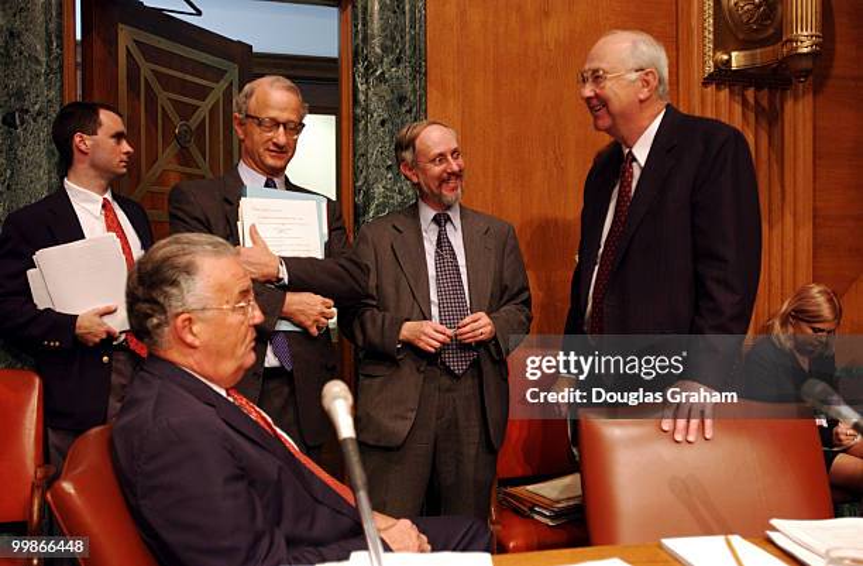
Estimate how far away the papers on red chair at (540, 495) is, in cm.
260.9
